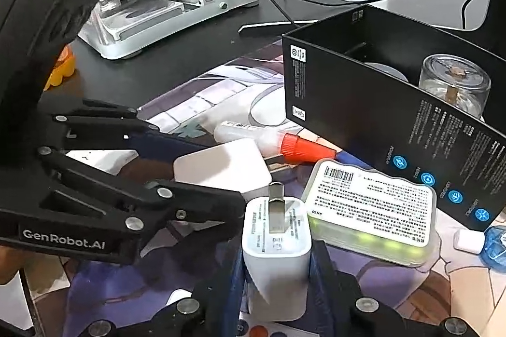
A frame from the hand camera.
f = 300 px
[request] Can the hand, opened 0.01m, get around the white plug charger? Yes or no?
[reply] No.
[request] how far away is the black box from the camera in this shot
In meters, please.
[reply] ~0.160m.
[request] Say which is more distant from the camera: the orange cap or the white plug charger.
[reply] The orange cap.
